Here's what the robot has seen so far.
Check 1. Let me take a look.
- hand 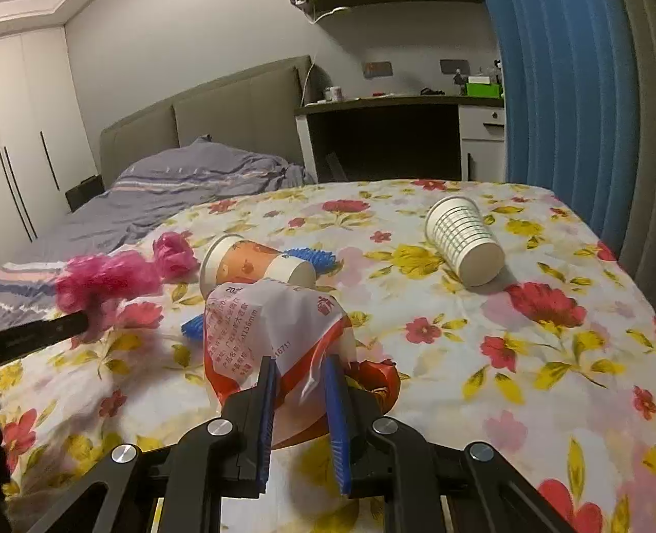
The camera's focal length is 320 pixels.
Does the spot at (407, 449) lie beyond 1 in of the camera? Yep
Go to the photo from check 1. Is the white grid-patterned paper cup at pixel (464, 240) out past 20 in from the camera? Nope
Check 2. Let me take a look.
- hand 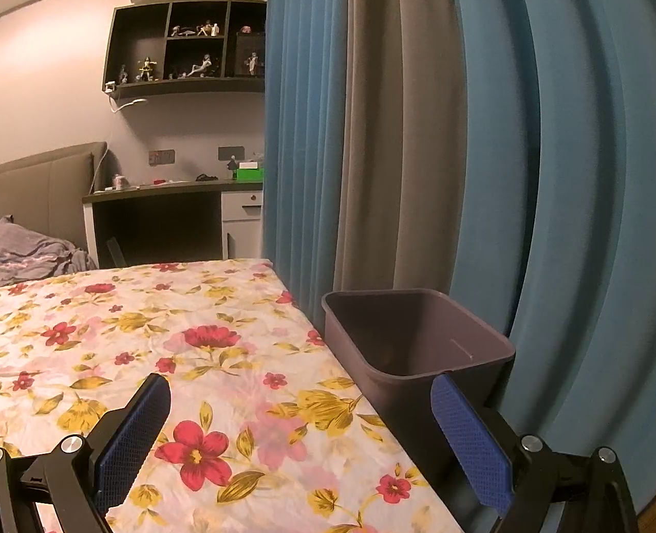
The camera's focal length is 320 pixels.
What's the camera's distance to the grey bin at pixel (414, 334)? Roughly 22.5 in
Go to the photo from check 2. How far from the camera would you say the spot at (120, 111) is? Roughly 60.7 in
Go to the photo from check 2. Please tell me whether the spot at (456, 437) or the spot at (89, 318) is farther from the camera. The spot at (89, 318)
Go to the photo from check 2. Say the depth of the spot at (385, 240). Roughly 24.6 in
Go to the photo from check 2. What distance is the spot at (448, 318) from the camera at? Roughly 20.3 in
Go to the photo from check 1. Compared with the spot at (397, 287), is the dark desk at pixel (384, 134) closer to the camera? Nope
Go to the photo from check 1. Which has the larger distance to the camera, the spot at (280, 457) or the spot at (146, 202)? The spot at (146, 202)
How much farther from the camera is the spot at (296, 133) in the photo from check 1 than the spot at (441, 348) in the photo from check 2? 41.5 in
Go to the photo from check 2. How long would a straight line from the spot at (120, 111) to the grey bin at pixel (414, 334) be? Roughly 82.7 in
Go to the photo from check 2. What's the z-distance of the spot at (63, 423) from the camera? Roughly 8.3 in
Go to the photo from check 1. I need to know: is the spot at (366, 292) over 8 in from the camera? Yep
